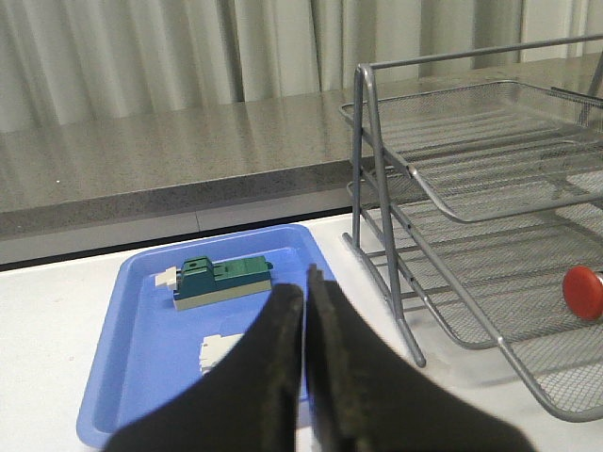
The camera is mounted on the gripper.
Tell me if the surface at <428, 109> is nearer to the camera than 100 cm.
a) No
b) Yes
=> b
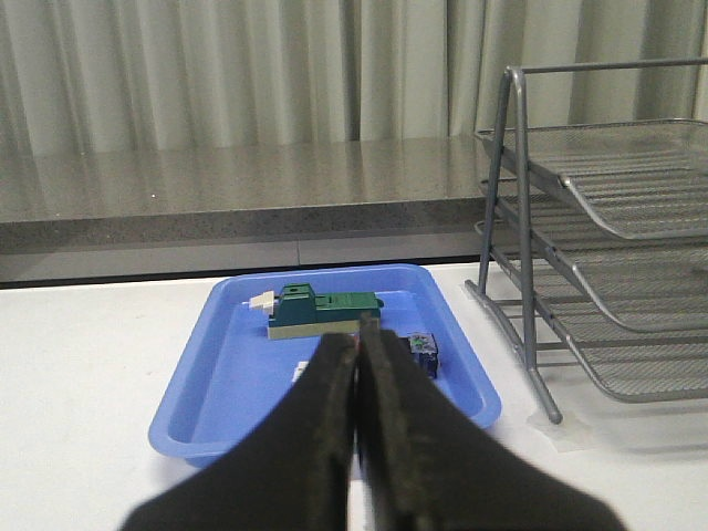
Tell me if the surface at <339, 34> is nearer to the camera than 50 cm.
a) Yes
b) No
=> b
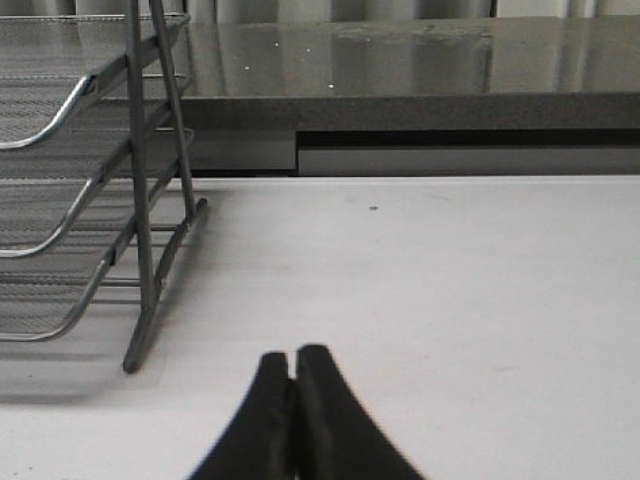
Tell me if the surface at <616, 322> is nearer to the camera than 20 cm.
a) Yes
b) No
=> b
